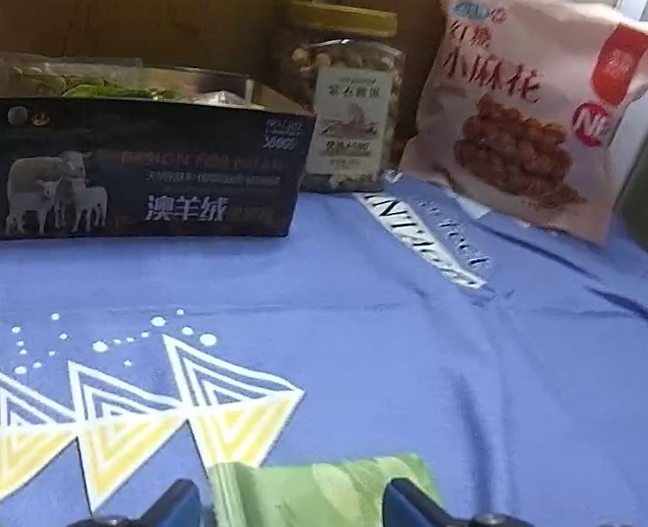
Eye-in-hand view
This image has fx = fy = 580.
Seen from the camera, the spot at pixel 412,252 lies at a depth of 0.397 m.
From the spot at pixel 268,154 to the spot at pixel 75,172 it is 0.115 m.
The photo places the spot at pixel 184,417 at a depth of 0.221 m.
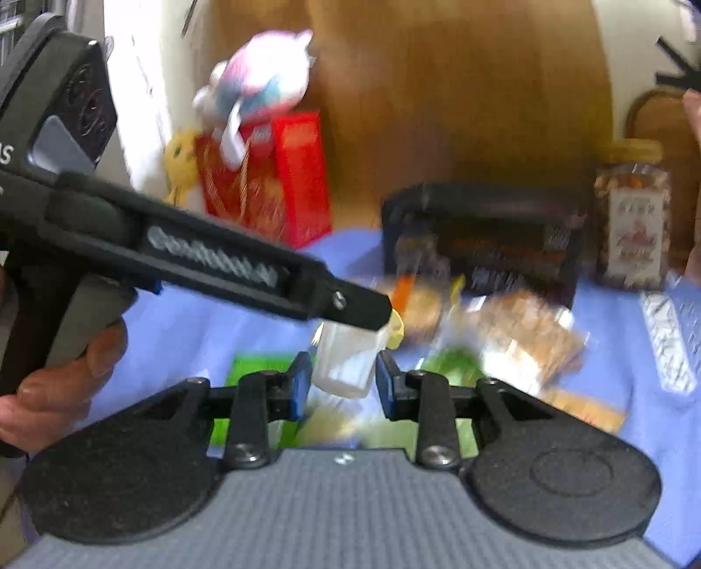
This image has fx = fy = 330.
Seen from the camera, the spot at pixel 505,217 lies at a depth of 0.254 m.
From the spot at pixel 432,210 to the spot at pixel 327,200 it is 0.255 m.
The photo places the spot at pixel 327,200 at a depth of 0.510 m.
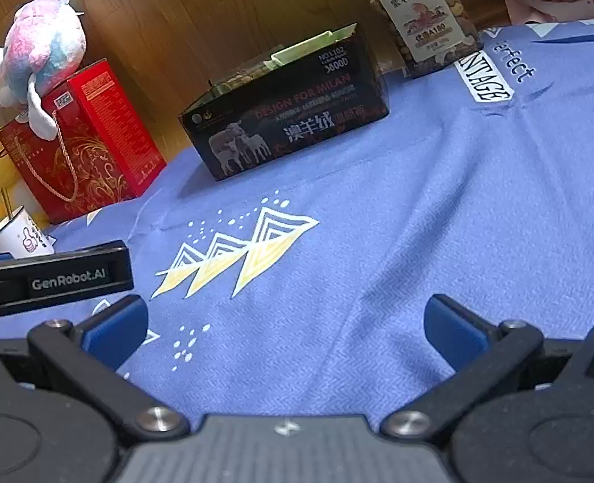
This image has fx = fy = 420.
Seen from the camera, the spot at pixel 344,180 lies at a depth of 0.316 m.
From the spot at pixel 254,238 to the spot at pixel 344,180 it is 0.081 m.
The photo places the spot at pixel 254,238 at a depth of 0.320 m.
